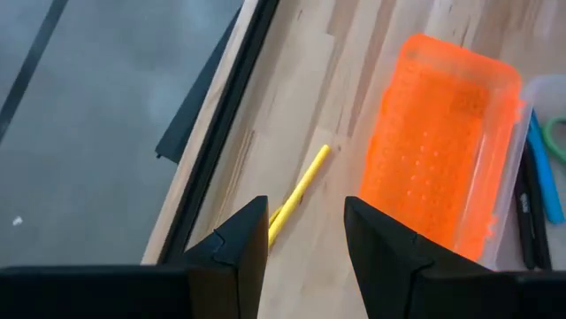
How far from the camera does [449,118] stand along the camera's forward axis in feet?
1.09

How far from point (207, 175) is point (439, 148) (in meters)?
0.27

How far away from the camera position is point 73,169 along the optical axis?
4.520 ft

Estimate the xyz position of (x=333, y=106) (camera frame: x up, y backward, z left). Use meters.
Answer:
(0.068, -0.350, -0.060)

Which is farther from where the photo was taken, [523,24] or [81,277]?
[523,24]

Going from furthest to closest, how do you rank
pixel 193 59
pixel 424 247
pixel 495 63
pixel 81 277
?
pixel 193 59, pixel 495 63, pixel 424 247, pixel 81 277

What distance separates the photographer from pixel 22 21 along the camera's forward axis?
5.054 feet

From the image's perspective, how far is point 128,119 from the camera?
1397 mm

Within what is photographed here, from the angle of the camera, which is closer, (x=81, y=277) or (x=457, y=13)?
(x=81, y=277)

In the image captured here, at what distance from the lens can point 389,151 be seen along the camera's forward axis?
33.1 centimetres

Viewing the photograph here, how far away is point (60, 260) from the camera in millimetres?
1310

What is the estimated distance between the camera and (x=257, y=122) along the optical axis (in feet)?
1.17

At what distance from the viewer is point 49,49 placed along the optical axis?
1499 millimetres

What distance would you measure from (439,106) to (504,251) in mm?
171

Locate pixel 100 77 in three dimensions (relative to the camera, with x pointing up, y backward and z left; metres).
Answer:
(0.431, -1.445, 0.940)

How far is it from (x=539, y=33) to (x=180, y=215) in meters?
0.48

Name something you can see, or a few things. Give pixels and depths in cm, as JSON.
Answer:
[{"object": "blue pen", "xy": [541, 168], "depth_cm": 30.4}]

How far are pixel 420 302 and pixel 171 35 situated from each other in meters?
1.66
